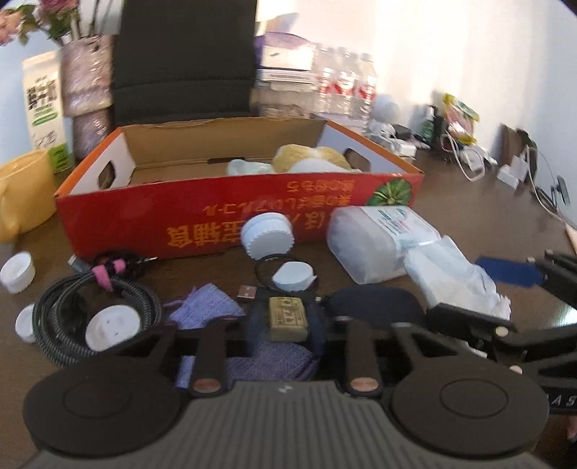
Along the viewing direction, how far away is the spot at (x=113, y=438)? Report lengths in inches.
around 1.3 in
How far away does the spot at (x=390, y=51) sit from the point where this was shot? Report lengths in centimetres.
around 55.1 cm
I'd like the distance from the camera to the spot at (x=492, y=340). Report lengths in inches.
around 3.7 in
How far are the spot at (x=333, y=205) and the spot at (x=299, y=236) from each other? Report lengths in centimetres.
around 4.0 cm
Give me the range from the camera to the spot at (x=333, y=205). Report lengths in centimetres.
around 22.8 cm
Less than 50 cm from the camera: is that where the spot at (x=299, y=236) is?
yep
